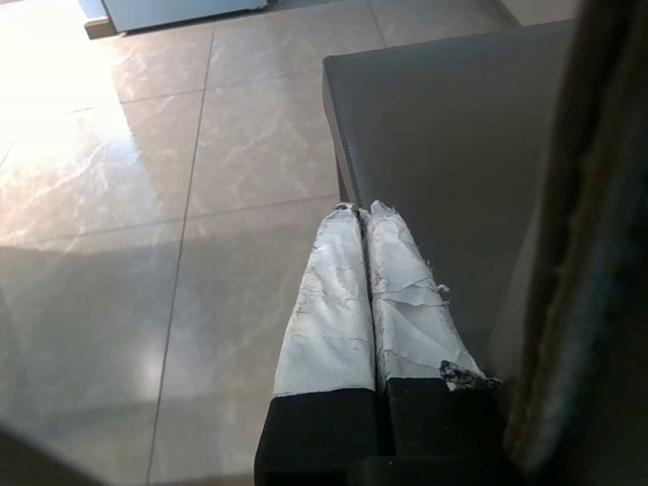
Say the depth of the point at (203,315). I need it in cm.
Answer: about 101.0 cm
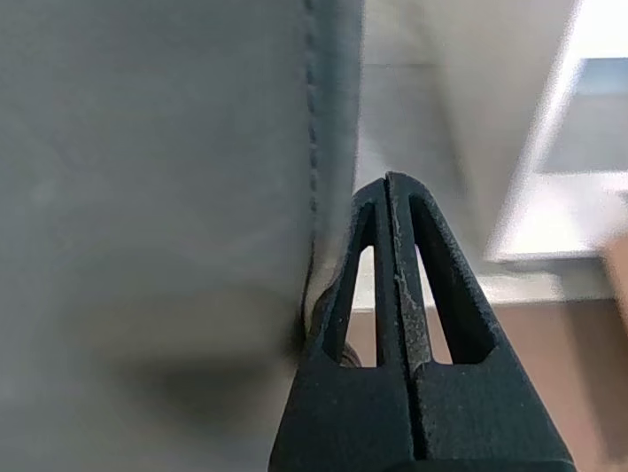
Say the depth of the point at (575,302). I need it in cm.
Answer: about 90.1 cm
